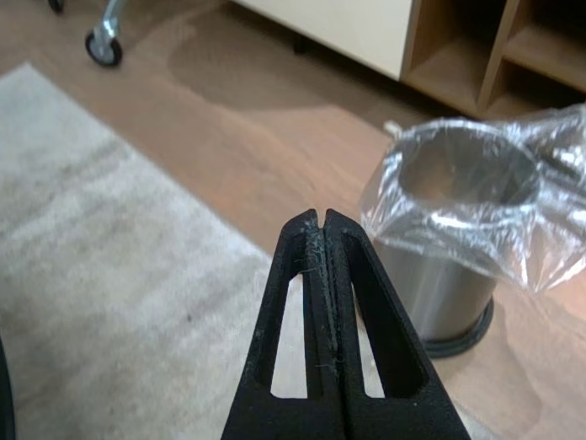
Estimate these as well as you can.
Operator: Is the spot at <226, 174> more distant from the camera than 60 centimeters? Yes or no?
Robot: Yes.
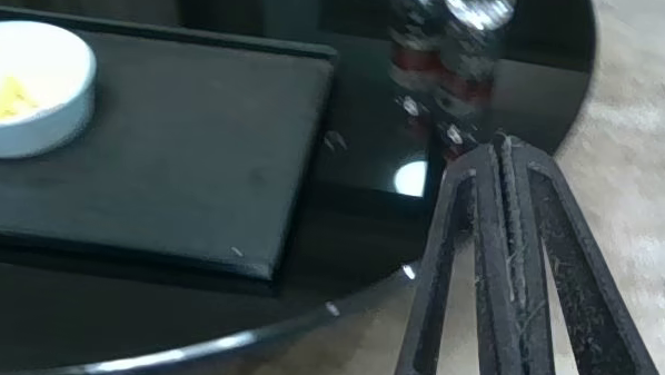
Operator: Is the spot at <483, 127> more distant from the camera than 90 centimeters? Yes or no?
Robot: No.
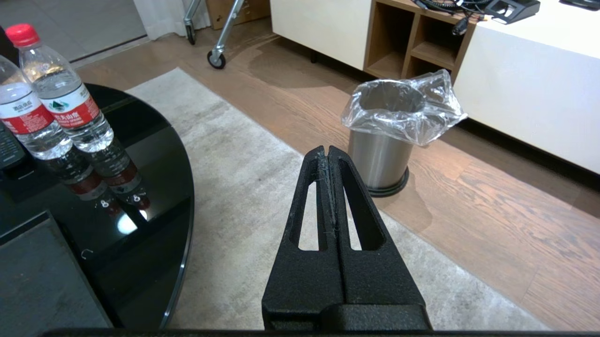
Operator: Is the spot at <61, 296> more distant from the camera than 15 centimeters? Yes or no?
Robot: Yes.
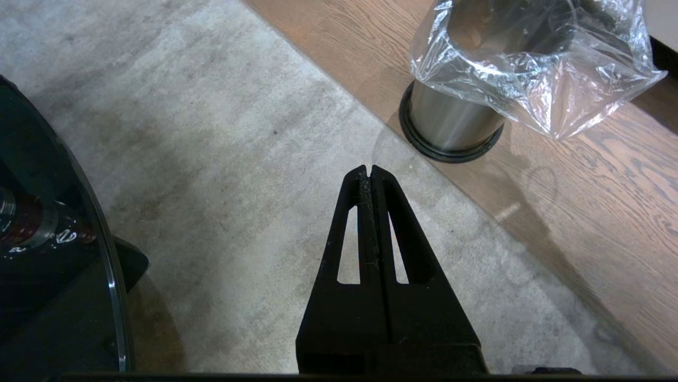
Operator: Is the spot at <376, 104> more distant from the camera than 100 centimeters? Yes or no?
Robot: No.
